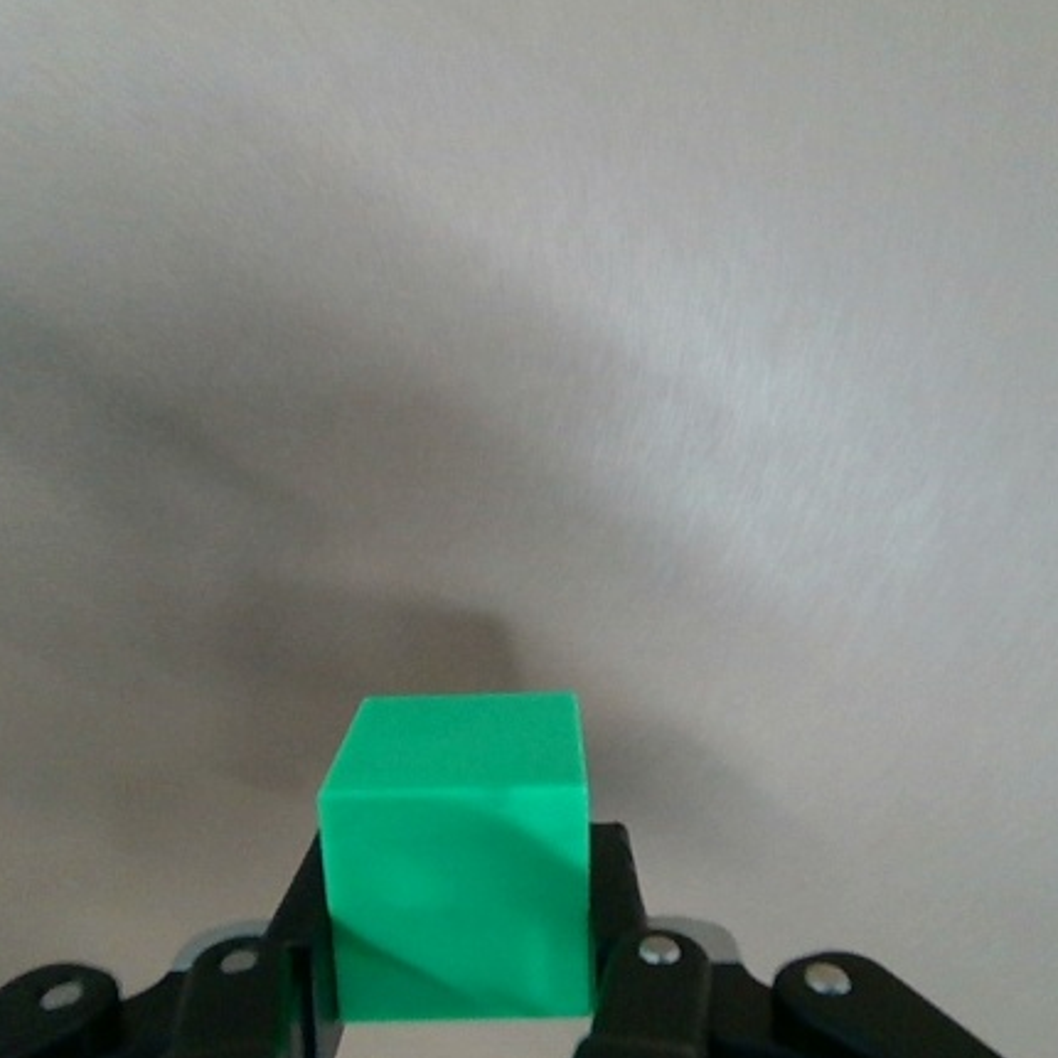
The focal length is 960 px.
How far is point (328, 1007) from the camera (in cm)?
13.0
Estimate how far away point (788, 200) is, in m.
0.17
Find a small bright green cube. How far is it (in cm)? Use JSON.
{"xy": [456, 795], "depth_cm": 12.2}
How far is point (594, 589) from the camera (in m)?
0.19
